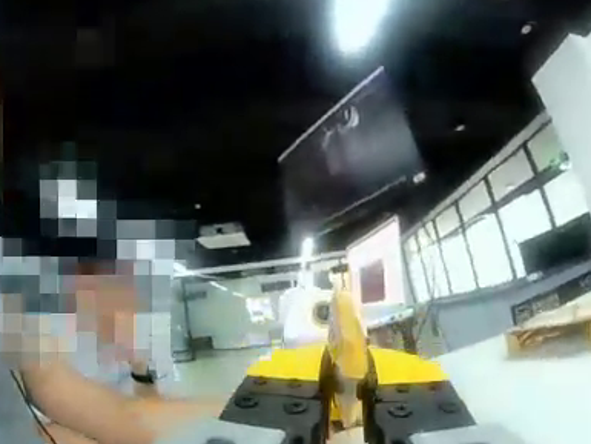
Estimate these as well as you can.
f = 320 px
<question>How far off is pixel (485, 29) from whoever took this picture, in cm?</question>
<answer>The depth is 189.8cm.</answer>
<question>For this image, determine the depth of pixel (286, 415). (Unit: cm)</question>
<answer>7.2cm, roughly.</answer>
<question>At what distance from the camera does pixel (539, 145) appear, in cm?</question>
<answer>Pixel (539, 145) sits about 303.6cm away.</answer>
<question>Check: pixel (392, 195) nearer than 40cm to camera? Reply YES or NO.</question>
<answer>NO.</answer>
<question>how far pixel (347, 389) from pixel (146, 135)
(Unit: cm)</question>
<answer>Straight line: 325.0cm.</answer>
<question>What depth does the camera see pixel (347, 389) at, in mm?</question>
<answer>95mm, roughly.</answer>
